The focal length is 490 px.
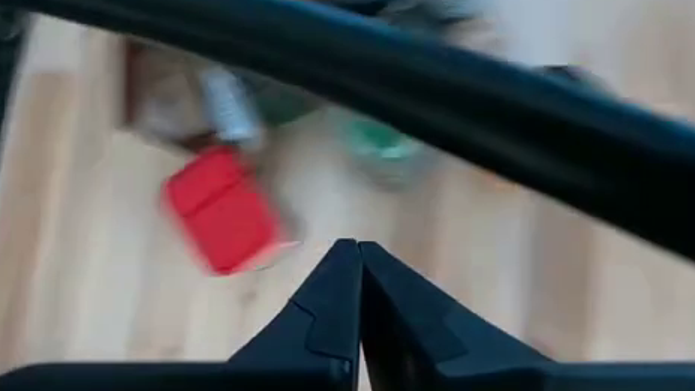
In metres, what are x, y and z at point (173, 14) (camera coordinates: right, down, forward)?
(-0.021, -0.021, 0.055)

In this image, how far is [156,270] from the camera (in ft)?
1.147

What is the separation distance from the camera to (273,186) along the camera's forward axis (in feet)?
1.138

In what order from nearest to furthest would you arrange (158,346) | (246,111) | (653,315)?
(246,111) < (653,315) < (158,346)

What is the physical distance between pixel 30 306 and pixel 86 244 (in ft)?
0.213

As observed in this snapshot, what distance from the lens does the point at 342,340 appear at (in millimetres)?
64

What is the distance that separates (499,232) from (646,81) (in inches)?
5.45

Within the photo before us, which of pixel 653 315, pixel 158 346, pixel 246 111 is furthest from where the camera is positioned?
pixel 158 346

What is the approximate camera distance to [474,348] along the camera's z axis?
0.062 metres

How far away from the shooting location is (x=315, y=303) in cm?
7.5

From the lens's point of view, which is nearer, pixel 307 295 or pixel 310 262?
pixel 307 295

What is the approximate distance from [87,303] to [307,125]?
0.212 metres

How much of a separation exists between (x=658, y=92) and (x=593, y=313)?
0.150 meters

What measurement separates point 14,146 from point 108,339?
17.6 cm

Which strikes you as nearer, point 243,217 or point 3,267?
point 243,217

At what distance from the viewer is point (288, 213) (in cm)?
34.4

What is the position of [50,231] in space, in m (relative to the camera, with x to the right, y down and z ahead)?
(-0.232, 0.028, 0.361)

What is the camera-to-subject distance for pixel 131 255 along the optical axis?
0.353 m

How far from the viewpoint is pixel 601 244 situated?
0.322 meters

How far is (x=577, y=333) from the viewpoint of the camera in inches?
12.52

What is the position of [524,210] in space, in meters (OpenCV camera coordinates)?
(0.116, 0.010, 0.328)

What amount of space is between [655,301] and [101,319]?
1.233 ft

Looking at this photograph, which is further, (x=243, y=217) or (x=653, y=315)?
(x=653, y=315)
